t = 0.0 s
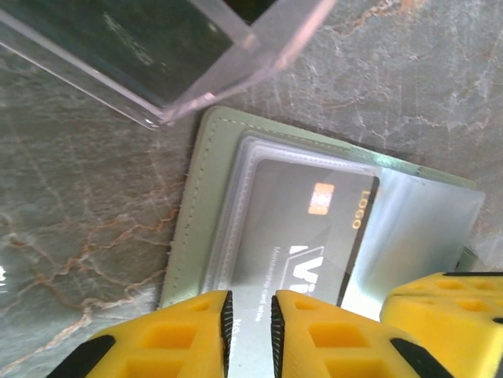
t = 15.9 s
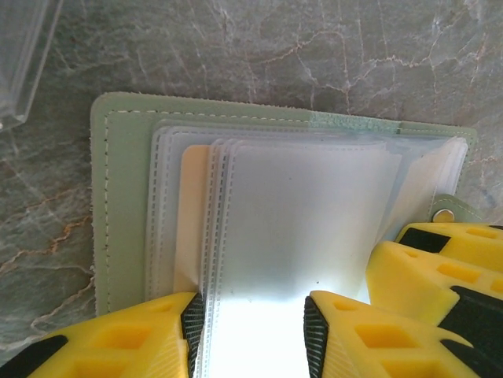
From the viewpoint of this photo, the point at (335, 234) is 10.5 cm away.
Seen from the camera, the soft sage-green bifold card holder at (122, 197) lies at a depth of 7.8 cm.
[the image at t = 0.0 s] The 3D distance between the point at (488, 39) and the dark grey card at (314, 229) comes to 12.0 cm.
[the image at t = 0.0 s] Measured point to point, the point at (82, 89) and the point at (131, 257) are 4.9 cm apart.
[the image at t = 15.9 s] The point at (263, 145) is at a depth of 8.2 cm.
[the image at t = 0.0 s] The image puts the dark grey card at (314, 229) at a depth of 11.1 cm.
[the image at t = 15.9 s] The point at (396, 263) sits 10.3 cm from the camera.
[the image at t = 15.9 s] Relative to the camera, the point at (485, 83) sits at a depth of 13.6 cm.
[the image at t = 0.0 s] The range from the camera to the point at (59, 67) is 7.0 cm.
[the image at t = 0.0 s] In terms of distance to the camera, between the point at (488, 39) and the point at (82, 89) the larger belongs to the point at (488, 39).
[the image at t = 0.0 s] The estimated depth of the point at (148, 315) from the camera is 7.3 cm.
